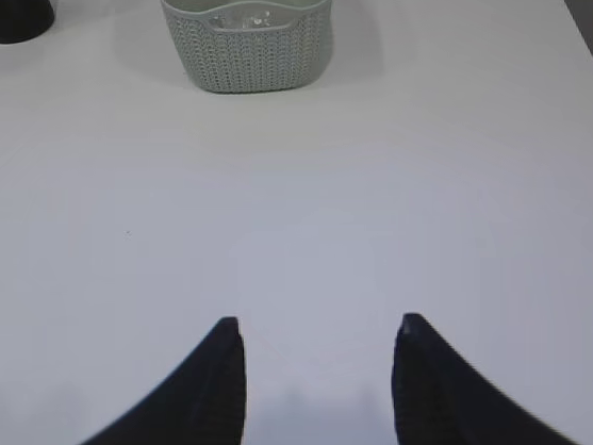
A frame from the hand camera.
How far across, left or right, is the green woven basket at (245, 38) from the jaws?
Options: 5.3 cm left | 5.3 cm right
5.3 cm left
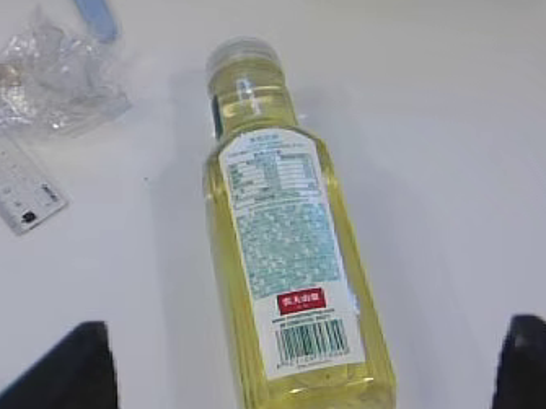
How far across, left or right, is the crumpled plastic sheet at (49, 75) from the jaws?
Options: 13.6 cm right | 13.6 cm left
13.6 cm left
